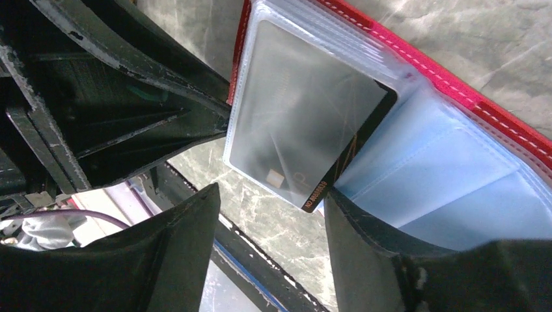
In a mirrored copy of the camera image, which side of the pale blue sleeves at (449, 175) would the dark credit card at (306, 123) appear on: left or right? Right.
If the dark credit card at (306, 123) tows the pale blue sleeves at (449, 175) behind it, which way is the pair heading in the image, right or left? Left.
